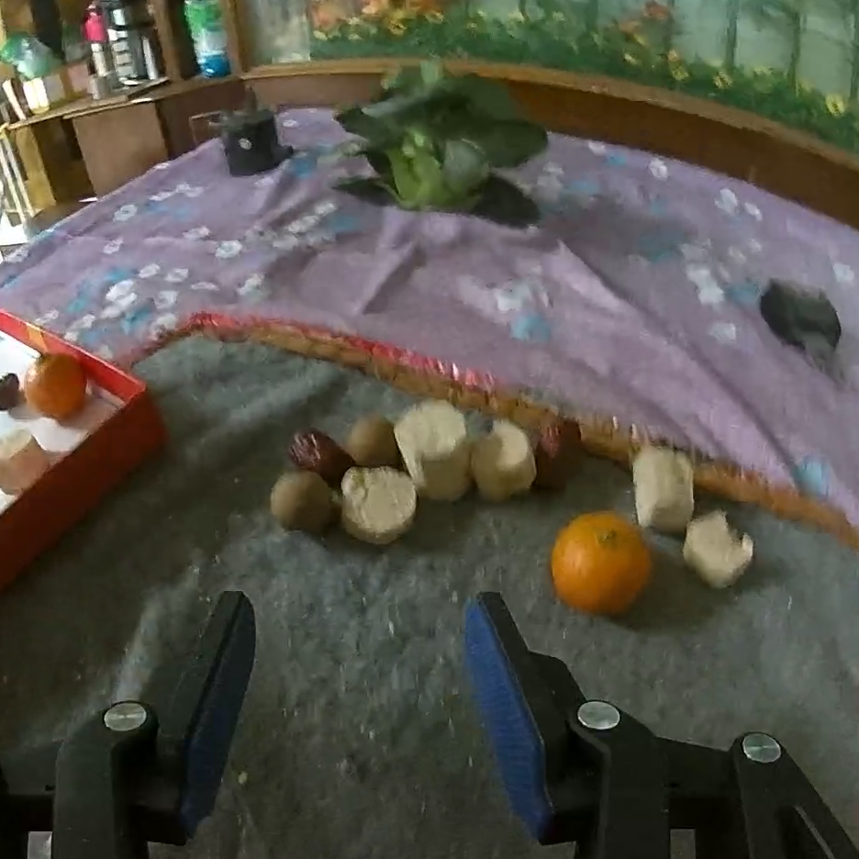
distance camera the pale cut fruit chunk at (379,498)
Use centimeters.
20.1 centimeters from the camera.
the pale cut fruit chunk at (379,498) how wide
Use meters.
Best guess: 0.026 meters.
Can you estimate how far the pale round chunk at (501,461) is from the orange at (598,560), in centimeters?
approx 5.3 centimeters
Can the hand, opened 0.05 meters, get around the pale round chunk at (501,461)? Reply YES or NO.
YES
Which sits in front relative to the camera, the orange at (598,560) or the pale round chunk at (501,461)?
Pretty sure it's the orange.
